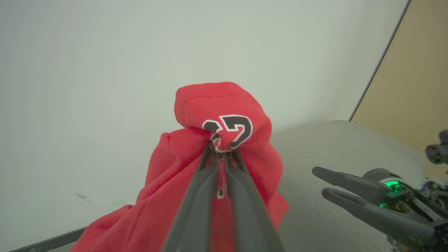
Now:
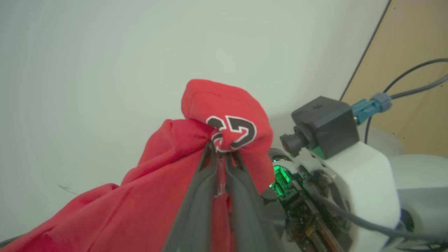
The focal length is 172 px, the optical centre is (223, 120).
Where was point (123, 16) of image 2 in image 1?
[145, 24]
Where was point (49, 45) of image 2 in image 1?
[74, 52]
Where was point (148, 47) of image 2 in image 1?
[168, 54]
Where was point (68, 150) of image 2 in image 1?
[87, 155]
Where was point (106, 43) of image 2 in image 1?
[128, 51]
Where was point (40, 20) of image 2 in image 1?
[66, 27]
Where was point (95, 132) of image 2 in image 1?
[114, 138]
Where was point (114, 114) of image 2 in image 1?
[132, 120]
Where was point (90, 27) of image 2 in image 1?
[114, 35]
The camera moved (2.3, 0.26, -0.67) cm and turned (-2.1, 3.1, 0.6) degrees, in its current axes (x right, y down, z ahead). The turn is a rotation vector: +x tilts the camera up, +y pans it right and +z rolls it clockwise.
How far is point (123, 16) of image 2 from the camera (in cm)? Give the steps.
Same point in image 1: (145, 24)
Lens distortion: small
With the camera's turn undone = (145, 24) rotated by (2.1, -3.1, -0.6) degrees = (131, 14)
Shift in x = 131 − 123 = 8 px, too small to triangulate
Depth by eye ≈ 36.8 cm
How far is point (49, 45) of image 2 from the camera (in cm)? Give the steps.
Same point in image 1: (74, 52)
Lens distortion: too large to triangulate
Depth by eye ≈ 31.3 cm
